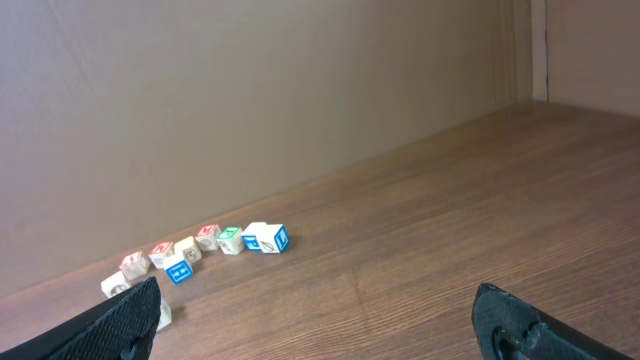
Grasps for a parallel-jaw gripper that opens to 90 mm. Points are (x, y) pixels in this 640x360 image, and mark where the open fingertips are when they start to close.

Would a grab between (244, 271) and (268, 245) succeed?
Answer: No

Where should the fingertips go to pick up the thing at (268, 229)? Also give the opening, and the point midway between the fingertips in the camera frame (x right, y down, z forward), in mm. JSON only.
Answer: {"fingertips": [[270, 256], [292, 232]], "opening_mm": 54, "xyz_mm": [-50, 93, 462]}

